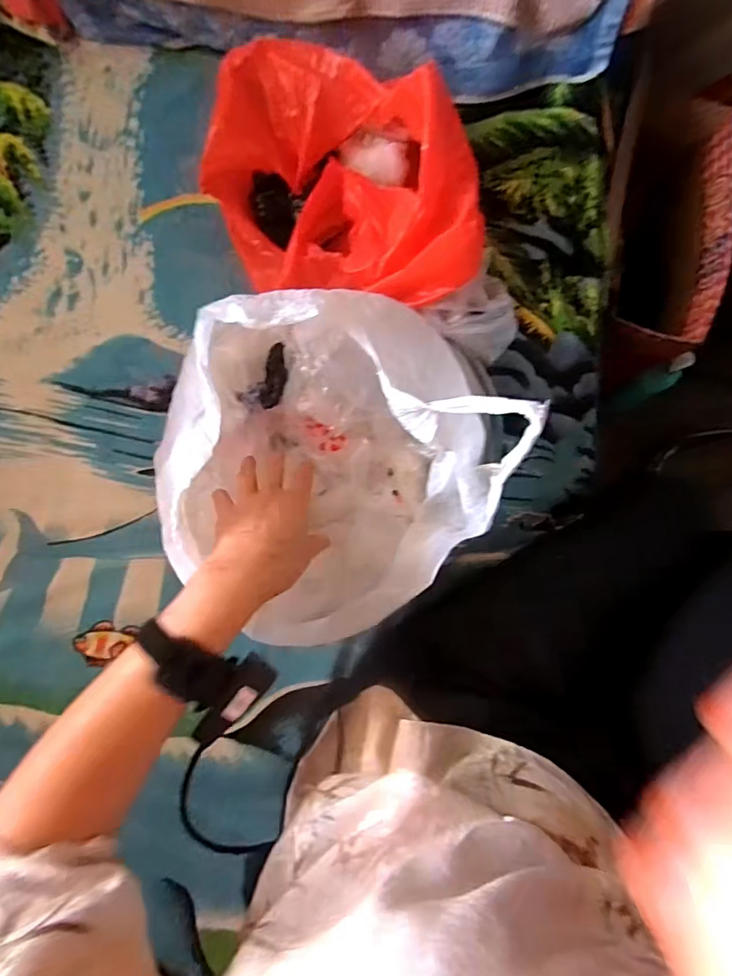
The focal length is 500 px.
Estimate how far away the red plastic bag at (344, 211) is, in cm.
55.4
